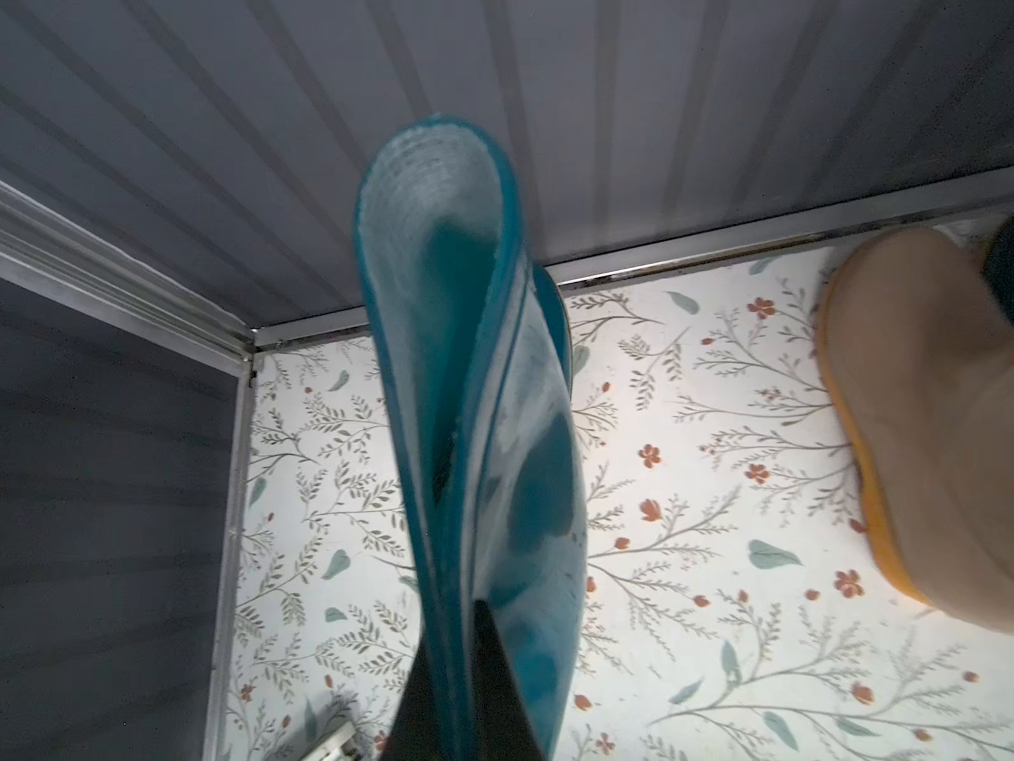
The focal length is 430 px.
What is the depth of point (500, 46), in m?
0.236
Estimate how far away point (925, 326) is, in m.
0.269
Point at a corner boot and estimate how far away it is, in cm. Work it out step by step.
Position in the image: (945, 387)
Endpoints: (940, 234), (940, 608)
Span in pixels = 608 − 234 = 374 px
Actual span ≈ 22.6 cm
Depth = focal length × actual span / span in pixels = 430 × 22.6 / 374 = 26.0 cm
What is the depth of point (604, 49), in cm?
24.0
